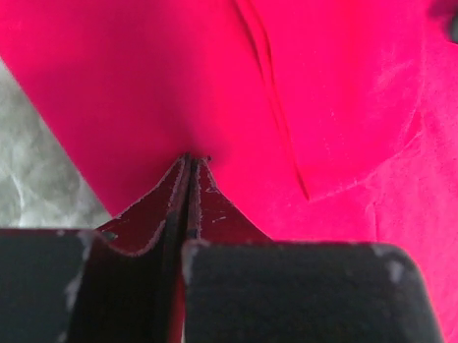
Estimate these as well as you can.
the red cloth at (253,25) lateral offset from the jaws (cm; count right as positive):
+2
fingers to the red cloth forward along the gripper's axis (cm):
4
